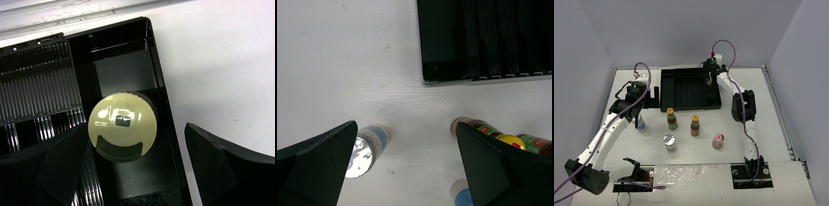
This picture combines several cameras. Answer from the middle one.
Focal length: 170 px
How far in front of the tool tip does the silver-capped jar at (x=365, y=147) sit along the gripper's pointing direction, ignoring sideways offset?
0.015 meters.
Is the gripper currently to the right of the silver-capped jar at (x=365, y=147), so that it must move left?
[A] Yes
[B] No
A
